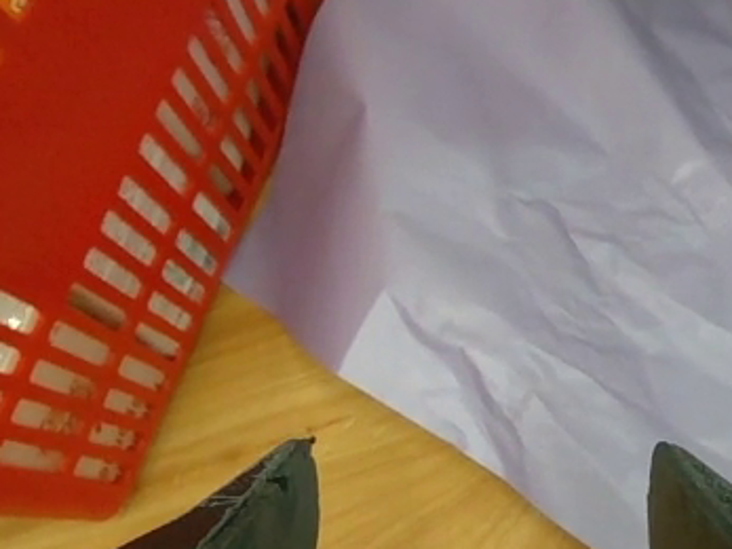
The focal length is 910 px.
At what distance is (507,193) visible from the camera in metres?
0.40

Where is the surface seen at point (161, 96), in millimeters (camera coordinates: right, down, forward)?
(-73, -65, 354)

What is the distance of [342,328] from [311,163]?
9.8 centimetres

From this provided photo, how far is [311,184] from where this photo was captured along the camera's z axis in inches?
17.20

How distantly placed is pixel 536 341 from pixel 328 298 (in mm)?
89

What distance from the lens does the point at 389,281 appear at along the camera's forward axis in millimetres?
381

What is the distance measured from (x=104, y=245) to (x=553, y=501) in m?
0.19

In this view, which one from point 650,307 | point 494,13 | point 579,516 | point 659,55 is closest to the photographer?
point 579,516

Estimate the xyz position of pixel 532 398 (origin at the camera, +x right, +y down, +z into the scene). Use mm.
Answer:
(67, 49, 359)

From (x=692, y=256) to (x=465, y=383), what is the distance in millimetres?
114

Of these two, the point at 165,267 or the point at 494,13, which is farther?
the point at 494,13

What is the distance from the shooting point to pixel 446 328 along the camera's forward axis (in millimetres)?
372

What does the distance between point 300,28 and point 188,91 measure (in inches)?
3.71

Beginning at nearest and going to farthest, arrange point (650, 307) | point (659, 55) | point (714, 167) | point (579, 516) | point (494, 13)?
1. point (579, 516)
2. point (650, 307)
3. point (714, 167)
4. point (659, 55)
5. point (494, 13)

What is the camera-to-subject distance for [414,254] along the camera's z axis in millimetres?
387

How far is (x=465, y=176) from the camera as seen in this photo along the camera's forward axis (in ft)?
1.33

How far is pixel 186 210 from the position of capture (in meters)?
0.39

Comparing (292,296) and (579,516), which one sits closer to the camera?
(579,516)

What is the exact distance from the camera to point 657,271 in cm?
37.9

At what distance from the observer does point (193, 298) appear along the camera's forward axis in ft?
1.37

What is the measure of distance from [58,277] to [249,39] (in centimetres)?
14.0

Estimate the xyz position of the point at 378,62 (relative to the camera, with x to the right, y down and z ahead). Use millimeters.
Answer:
(7, -95, 425)

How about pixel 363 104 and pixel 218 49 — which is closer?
pixel 218 49
